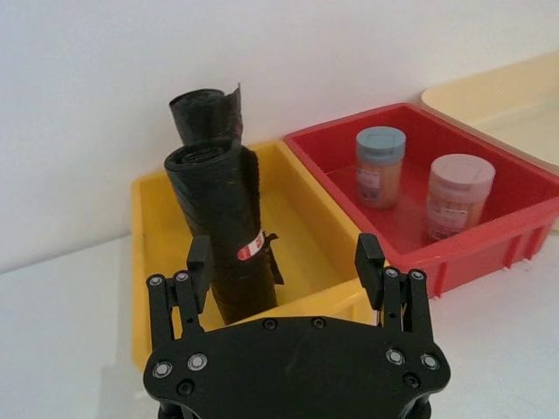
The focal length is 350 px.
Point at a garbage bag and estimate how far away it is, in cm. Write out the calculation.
Position in the image: (223, 218)
Edge pixels: (184, 214), (259, 195)
Span in the image = √((259 - 184)² + (214 - 195)²) = 77 px
Actual span ≈ 5.0 cm
Depth = focal length · actual span / span in the image = 350 · 5.0 / 77 = 22.7 cm
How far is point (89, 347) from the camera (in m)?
0.309
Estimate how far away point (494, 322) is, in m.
0.275
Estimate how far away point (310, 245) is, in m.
0.367
